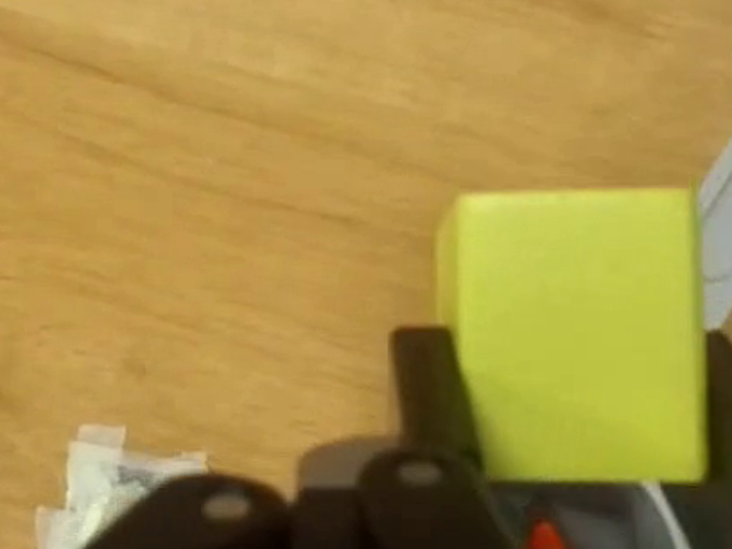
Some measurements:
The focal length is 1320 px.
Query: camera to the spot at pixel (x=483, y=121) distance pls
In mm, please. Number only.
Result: 336
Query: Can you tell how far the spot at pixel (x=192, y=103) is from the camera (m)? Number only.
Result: 0.342
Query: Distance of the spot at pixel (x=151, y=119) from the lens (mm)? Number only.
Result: 344
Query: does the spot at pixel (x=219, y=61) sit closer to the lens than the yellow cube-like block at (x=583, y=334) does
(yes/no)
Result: No.
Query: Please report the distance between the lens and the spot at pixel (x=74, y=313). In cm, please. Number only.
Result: 34.7
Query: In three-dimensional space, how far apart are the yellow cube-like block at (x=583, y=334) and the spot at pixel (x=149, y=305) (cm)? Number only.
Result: 20.8
